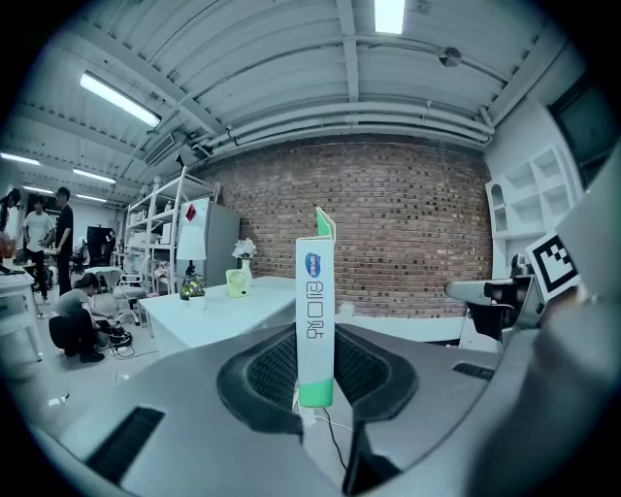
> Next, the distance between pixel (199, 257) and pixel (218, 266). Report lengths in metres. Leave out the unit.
0.93
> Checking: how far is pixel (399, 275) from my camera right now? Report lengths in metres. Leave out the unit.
1.41
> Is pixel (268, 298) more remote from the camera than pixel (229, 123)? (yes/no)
no
